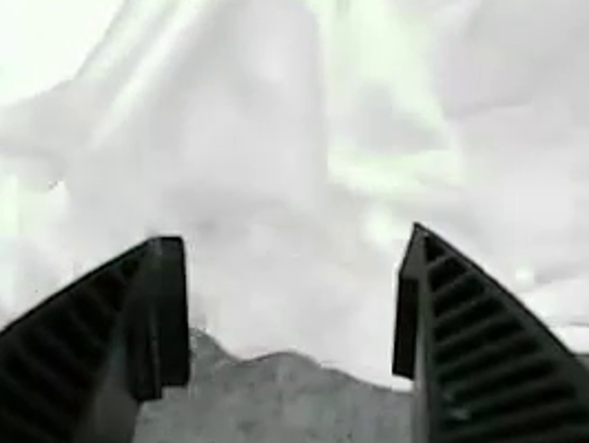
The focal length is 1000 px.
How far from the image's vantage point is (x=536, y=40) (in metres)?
0.189

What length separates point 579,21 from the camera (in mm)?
187

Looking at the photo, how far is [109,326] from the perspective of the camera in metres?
0.112

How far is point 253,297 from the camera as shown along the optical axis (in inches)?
8.86

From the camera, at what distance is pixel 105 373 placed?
104 mm

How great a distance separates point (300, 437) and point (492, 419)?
0.178 meters

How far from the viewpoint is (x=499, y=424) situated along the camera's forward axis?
0.096 metres

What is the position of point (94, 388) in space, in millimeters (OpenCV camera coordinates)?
(-20, 16, 101)

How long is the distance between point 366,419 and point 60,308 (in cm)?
16.5

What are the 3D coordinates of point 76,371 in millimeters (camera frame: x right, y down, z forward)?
(-22, 15, 103)

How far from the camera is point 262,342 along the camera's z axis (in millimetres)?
234

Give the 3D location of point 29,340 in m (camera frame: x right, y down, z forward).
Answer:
(-0.028, 0.012, 0.106)

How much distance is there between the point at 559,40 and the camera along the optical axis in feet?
0.619

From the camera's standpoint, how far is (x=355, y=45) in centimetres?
18.7
